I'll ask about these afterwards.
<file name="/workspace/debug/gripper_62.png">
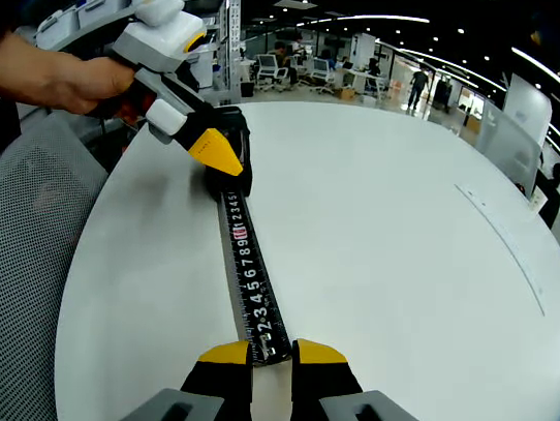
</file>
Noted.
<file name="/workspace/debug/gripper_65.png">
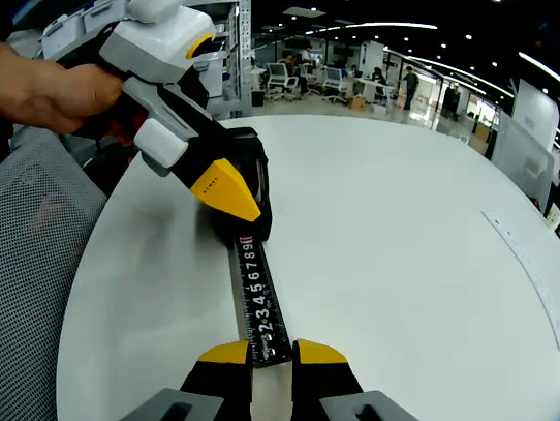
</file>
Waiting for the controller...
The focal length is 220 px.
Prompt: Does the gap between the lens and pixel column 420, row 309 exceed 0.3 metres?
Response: No

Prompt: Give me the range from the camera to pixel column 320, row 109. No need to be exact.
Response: 3.46 metres

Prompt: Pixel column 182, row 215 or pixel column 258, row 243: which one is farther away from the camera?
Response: Pixel column 182, row 215

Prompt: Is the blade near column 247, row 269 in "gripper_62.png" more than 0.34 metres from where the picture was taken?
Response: No

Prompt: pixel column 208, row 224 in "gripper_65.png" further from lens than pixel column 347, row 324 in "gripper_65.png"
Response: Yes

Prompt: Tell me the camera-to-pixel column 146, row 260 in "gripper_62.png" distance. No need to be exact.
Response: 0.16 metres

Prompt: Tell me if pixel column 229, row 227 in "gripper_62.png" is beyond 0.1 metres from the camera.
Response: Yes

